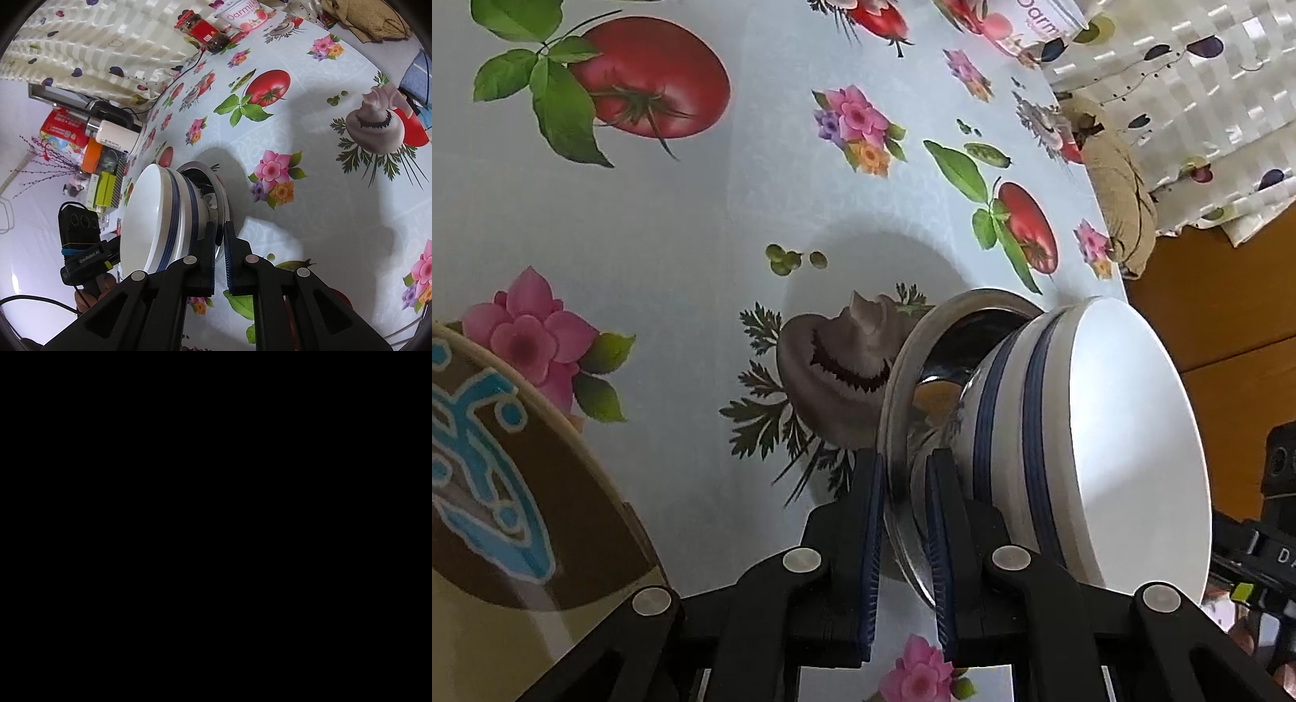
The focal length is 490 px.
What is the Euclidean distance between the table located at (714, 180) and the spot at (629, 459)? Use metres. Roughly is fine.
0.10 metres

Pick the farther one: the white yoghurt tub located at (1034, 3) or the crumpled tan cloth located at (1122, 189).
the crumpled tan cloth

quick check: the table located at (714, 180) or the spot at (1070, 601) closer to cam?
the spot at (1070, 601)

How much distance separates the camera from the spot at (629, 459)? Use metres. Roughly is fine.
0.12 metres

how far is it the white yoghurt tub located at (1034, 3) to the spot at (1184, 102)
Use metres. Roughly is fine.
0.54 metres

